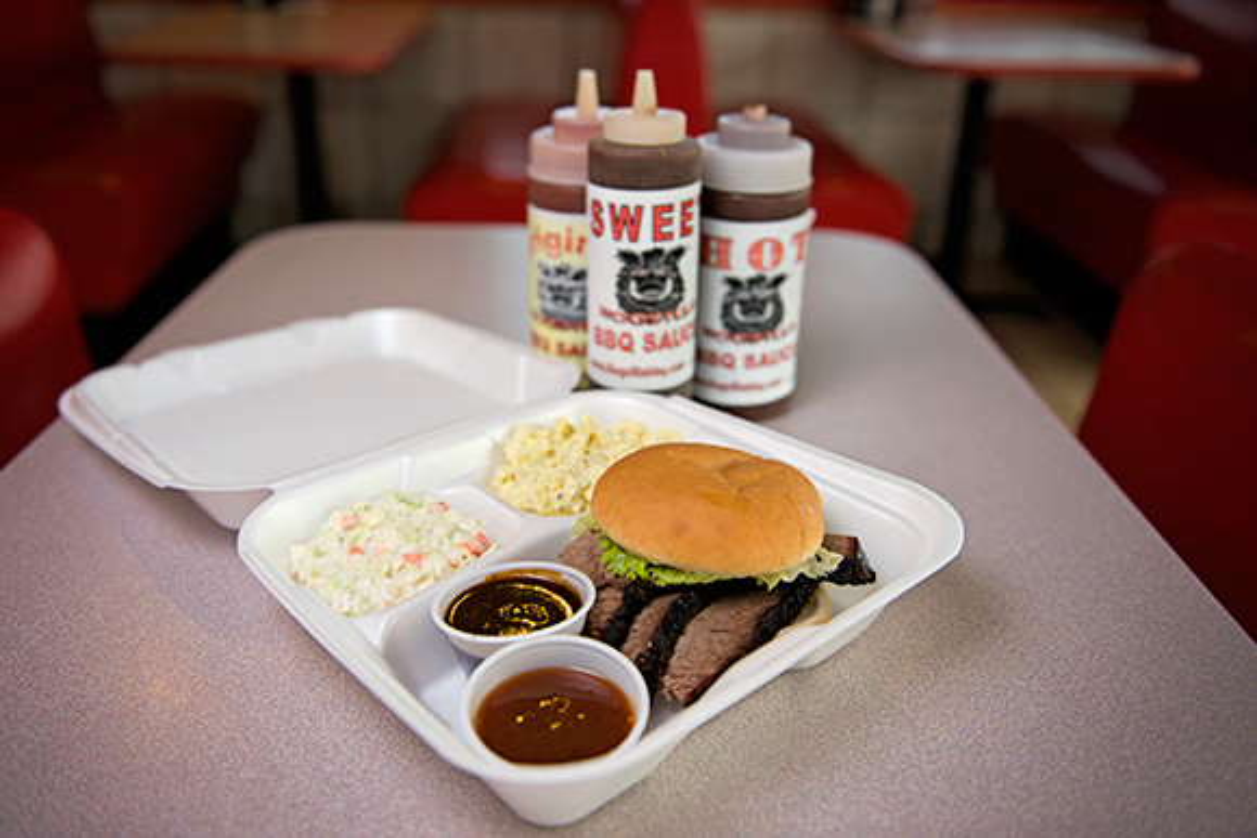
> Looking at the white squeeze bottle at <642, 247>, how wide is it?
A) 8 cm
B) 16 cm
C) 11 cm
D) 6 cm
D)
> Guess the length of the hamburger bun.
A) 10 cm
B) 5 cm
A)
> What gripper opening do I need for the red squeeze bottle at <753, 263>?
A) 5 cm
B) 4 cm
A)
> Which of these is bigger in the real scene: the open container lid or the red squeeze bottle at <753, 263>?
A) the open container lid
B) the red squeeze bottle
A)
> Planning a pinch grasp: is the brisket sandwich narrower than the 20 cm finger gap?
A) Yes
B) No
A)
> How far is it from the brisket sandwich at <705, 559> over to the white squeeze bottle at <642, 247>?
A) 41 cm
B) 10 cm
C) 20 cm
D) 5 cm
C)
